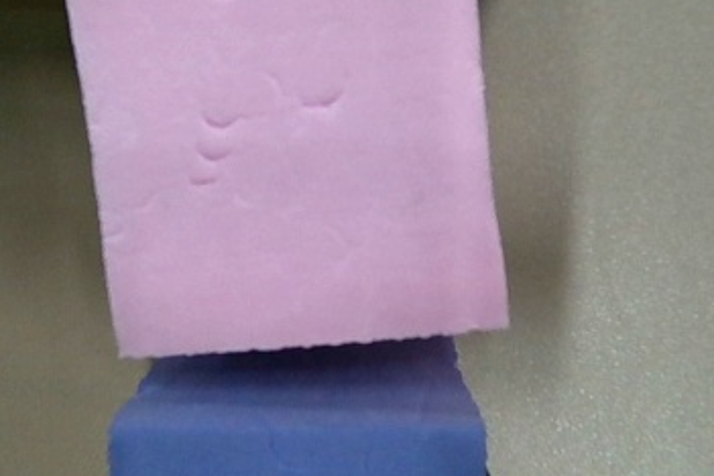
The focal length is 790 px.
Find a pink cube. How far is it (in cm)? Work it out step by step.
Position in the image: (281, 64)
Opposite edges: (91, 143), (482, 103)
Apparent size = sqrt((482 - 91)**2 + (143 - 103)**2) = 393 px
Real size ~ 5.6 cm
Distance = focal length * real size / apparent size = 790 * 5.6 / 393 = 11.3 cm
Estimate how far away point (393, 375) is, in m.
0.130
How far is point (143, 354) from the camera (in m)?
0.115
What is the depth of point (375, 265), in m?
0.111
